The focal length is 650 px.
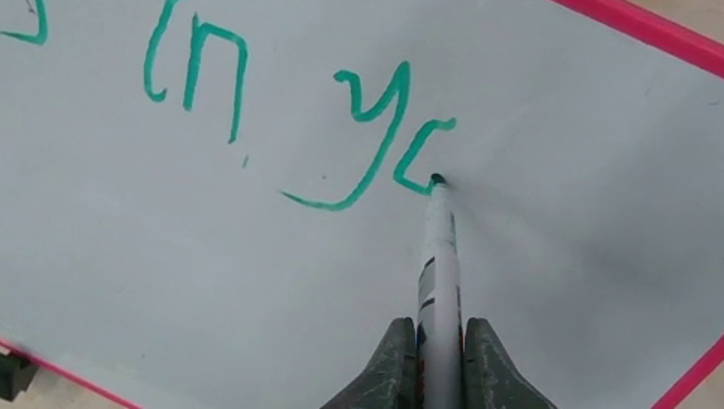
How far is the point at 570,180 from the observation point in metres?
0.166

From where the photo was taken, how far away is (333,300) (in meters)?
0.238

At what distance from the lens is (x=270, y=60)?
0.189m

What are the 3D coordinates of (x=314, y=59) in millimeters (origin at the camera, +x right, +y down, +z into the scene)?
(-12, -39, 182)

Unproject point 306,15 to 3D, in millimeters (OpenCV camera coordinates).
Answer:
(-14, -49, 175)

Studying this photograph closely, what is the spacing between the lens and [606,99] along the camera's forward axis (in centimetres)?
14.9

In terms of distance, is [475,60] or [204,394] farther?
[204,394]

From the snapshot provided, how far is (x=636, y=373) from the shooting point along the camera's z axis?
0.634ft

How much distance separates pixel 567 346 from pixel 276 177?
0.108 metres

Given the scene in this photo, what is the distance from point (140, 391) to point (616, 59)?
30.0cm

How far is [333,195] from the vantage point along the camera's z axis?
0.208 m

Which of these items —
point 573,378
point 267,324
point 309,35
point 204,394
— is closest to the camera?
point 309,35

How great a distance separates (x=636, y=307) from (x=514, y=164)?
0.057 metres

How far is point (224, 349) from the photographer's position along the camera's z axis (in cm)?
29.2

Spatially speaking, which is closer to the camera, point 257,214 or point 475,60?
point 475,60

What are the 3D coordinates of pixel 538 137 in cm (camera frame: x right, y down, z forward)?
(4.5, -1.7, 16.3)

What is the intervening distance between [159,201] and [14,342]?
0.183 metres

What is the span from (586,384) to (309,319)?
0.349ft

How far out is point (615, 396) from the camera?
0.202m

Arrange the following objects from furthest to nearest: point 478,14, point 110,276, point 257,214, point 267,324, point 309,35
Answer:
point 110,276 > point 267,324 > point 257,214 > point 309,35 > point 478,14

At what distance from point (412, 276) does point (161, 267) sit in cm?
11.5

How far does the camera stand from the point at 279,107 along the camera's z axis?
0.197 metres

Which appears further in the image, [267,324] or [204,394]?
[204,394]
